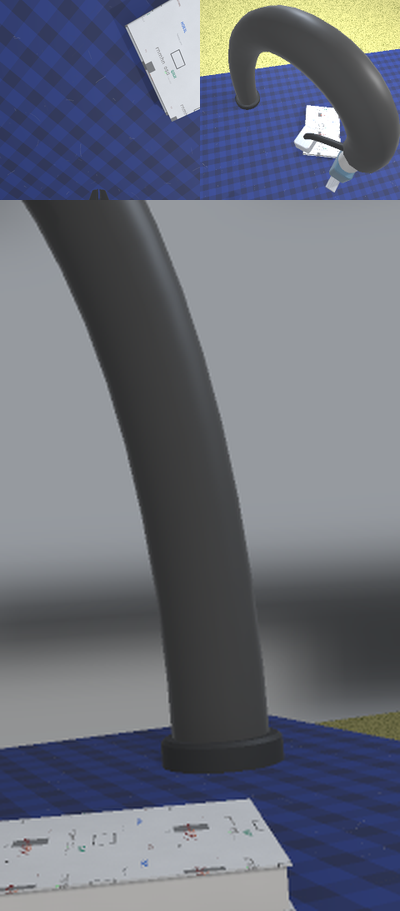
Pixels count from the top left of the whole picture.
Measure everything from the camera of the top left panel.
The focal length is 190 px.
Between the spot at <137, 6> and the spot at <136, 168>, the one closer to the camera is the spot at <137, 6>.
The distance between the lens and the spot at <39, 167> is 27 centimetres.
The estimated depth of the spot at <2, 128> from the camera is 25 centimetres.
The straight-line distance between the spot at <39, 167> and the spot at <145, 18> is 24 centimetres.
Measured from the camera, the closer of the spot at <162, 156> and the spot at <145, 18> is the spot at <145, 18>.
